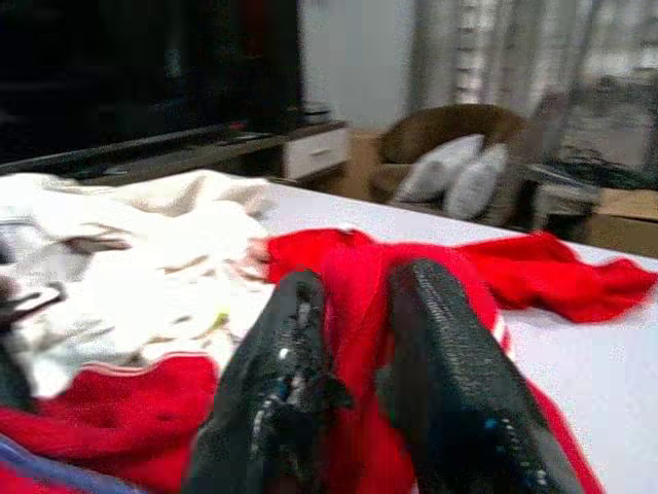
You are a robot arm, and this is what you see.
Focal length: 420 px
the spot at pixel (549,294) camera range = 47.0 centimetres
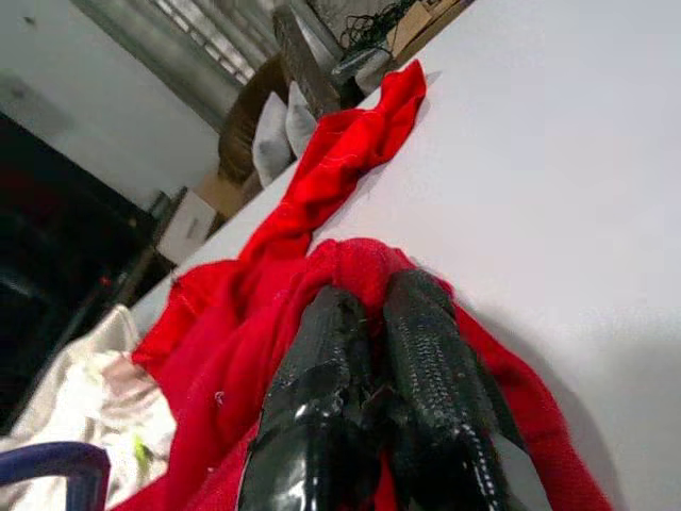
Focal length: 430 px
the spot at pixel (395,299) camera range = 8.1 centimetres
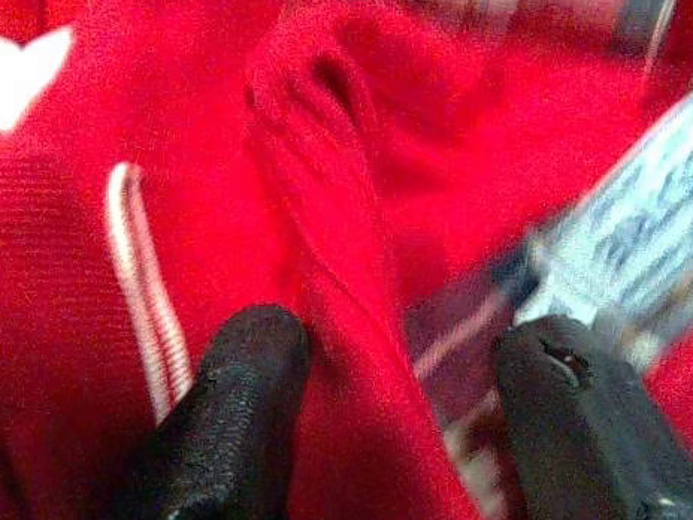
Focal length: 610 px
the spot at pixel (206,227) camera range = 10.6 centimetres
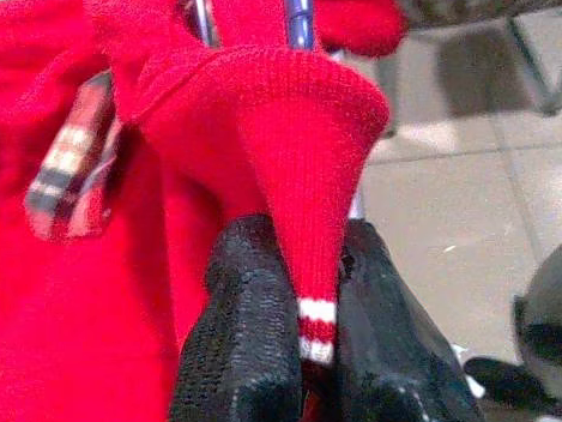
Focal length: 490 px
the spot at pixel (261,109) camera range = 6.9 centimetres
